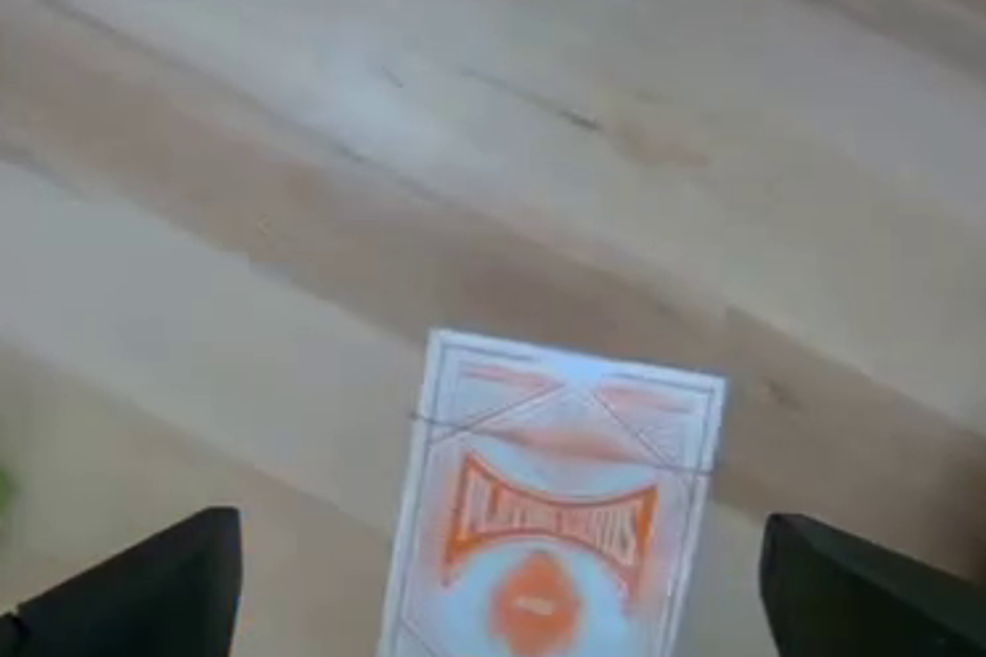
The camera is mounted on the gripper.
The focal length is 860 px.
Spatially speaking, is the pink-and-white card at (555, 541) on the right-hand side of the gripper? Yes or no?
=> Yes
So if the arm pushes the gripper 4.9 cm forward, do the fingertips end up past the pink-and-white card at (555, 541) or not? Yes or no?
=> No
